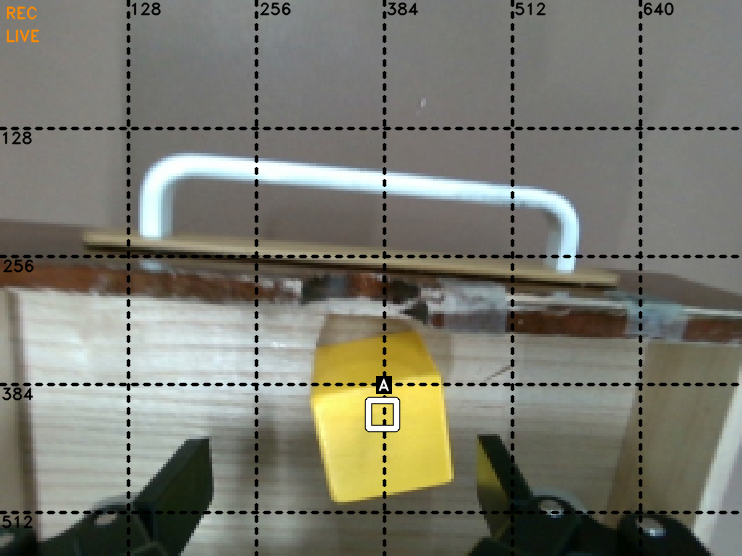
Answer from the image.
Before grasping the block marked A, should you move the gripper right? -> Yep.
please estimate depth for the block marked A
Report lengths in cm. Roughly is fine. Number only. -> 16
